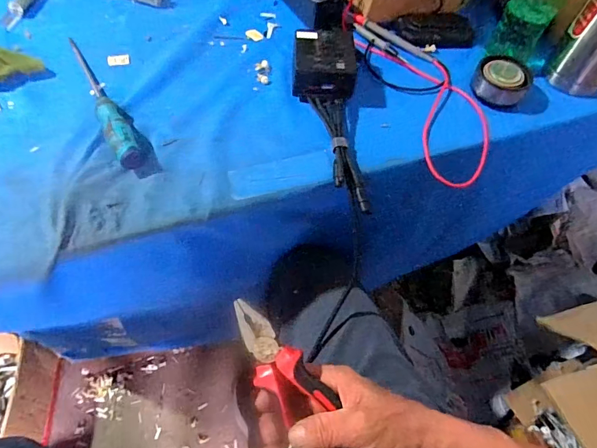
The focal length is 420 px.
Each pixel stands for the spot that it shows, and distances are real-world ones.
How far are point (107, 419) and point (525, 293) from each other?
945 mm

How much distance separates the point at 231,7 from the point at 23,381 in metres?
0.75

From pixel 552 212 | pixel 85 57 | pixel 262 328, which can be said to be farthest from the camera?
pixel 552 212

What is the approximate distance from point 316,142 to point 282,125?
4.7 cm

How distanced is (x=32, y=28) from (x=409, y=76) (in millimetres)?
508

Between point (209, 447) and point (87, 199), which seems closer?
point (87, 199)

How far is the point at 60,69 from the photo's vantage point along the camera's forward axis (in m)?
0.52

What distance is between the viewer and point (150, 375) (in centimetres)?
94.3

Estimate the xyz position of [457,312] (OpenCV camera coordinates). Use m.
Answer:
(0.377, 0.210, 0.989)

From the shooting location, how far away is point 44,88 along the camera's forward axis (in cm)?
50.6

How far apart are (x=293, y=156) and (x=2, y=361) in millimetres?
848

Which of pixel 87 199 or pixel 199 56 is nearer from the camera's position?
pixel 87 199

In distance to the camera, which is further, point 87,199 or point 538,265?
point 538,265

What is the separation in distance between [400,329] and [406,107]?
1.787 ft

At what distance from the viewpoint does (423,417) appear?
0.32m

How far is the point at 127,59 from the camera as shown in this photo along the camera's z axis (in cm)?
53.8

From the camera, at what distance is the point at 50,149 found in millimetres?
461

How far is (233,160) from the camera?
46.6 centimetres

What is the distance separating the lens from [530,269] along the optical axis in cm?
90.7

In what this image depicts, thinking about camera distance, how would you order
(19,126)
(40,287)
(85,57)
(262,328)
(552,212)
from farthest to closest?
(552,212) > (85,57) > (19,126) > (40,287) > (262,328)

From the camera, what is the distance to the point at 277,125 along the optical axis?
1.626 feet

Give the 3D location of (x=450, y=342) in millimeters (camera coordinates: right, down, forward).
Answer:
(360, 282, 992)

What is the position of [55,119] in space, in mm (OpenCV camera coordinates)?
(-279, -120, 481)
